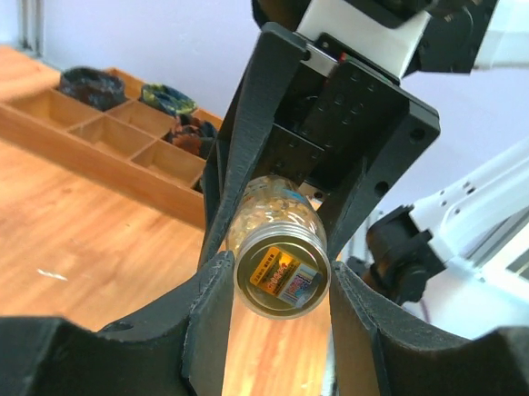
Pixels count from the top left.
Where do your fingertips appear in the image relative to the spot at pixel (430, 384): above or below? above
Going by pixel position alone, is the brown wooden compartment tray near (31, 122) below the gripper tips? no
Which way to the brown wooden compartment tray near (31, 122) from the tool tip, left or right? left
